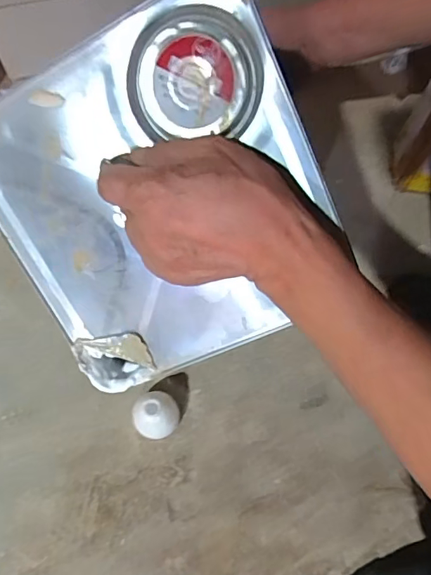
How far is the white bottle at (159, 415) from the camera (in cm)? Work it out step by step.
Opposite edges: (156, 390), (156, 440)
Actual span ≈ 6.4 cm
Span in pixels = 440 - 390 = 50 px
Focal length ≈ 470 px
Distance from the camera = focal length · actual span / span in pixels = 470 · 6.4 / 50 = 60.2 cm
